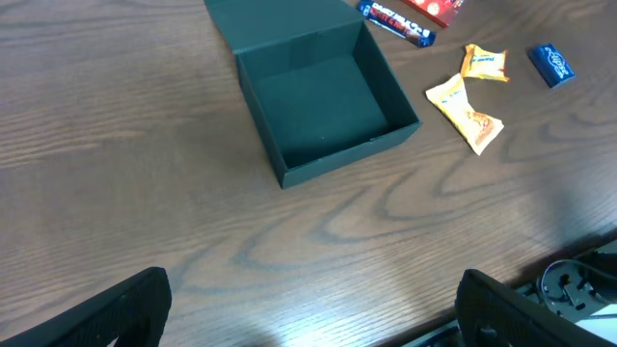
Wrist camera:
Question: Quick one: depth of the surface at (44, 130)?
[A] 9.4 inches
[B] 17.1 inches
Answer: [B]

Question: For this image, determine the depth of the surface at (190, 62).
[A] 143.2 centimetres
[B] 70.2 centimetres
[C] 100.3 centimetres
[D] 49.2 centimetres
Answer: [D]

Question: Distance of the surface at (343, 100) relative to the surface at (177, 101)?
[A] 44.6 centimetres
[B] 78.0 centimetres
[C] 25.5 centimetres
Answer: [C]

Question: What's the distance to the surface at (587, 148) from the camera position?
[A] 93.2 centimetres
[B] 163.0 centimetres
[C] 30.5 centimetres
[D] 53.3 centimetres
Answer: [D]

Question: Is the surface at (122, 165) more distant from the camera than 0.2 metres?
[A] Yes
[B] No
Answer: [A]

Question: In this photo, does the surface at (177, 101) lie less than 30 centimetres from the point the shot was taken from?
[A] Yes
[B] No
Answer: [B]

